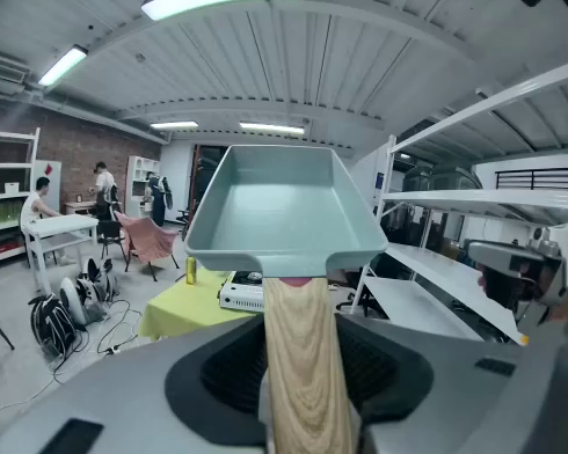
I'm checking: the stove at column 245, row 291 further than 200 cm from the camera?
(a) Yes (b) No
(b) No
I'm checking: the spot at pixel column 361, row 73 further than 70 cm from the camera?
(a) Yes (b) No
(a) Yes
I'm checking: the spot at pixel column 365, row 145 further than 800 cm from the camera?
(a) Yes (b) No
(b) No
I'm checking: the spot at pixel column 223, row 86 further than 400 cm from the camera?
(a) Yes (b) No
(b) No
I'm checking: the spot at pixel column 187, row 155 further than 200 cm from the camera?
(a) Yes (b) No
(a) Yes
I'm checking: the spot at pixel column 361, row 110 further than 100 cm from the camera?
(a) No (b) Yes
(b) Yes
